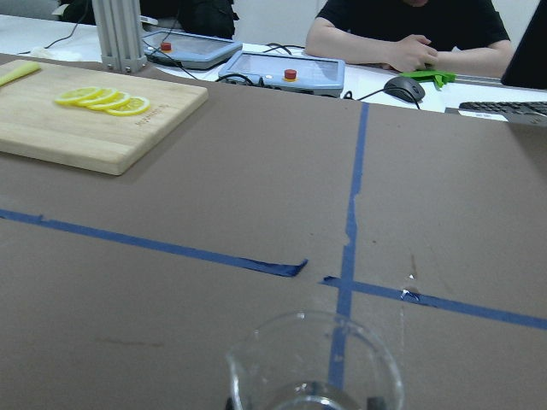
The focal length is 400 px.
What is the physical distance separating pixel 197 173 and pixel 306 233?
143 millimetres

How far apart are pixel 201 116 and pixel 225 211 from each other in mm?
218

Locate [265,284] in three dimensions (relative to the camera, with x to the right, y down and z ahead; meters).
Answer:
(-0.007, 0.061, 0.298)

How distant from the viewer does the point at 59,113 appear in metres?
0.480

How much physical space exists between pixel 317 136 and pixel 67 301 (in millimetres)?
349

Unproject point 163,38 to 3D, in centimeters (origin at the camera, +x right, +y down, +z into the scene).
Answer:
(-32.1, -48.0, 114.3)

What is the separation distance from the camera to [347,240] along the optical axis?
34.5 centimetres

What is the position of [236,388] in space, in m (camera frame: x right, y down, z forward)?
(-0.022, 0.105, 0.226)

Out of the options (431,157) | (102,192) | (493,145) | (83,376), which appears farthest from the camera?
(493,145)

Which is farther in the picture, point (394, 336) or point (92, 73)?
point (92, 73)

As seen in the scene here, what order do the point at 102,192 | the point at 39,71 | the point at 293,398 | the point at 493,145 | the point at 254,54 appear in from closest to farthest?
the point at 293,398
the point at 102,192
the point at 493,145
the point at 39,71
the point at 254,54

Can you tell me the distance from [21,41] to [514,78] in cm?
126.7

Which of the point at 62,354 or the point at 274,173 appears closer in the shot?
the point at 62,354

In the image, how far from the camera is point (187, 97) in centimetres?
54.4

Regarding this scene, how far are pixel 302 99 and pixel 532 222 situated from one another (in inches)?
14.24

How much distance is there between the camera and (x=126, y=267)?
302mm

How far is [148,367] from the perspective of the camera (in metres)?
0.236

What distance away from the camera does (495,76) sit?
108.6 cm

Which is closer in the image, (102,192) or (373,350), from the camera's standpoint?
(373,350)

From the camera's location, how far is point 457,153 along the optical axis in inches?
19.62

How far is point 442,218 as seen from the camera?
0.382m

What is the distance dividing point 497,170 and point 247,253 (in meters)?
0.330

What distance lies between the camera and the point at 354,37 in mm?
1137
